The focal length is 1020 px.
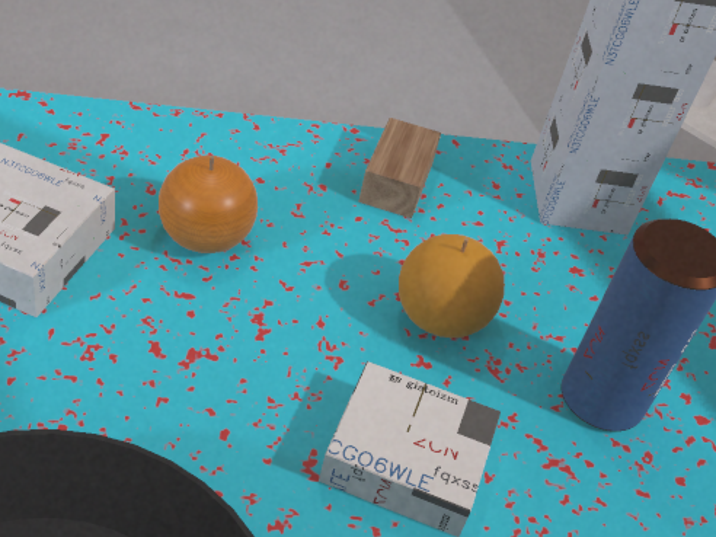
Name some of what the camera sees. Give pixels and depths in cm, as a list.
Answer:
- box [411, 448]: 56.2 cm
- block [399, 168]: 72.7 cm

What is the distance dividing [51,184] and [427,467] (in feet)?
0.989

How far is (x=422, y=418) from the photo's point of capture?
578mm

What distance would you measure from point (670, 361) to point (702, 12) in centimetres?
21.7

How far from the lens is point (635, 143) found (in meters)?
0.705

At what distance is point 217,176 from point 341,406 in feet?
0.545

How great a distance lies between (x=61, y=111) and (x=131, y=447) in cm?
34.5

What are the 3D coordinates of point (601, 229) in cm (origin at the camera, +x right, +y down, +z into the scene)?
(17.8, -2.9, 76.1)

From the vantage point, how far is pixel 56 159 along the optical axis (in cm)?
72.2

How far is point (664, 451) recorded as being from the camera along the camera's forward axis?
2.058ft

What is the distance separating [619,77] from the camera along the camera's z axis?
668 millimetres

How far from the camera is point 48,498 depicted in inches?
20.36

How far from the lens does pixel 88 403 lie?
22.79 inches

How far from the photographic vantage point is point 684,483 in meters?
0.613

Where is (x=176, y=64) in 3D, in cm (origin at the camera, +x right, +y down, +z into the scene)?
(-37.2, -41.8, 207.1)
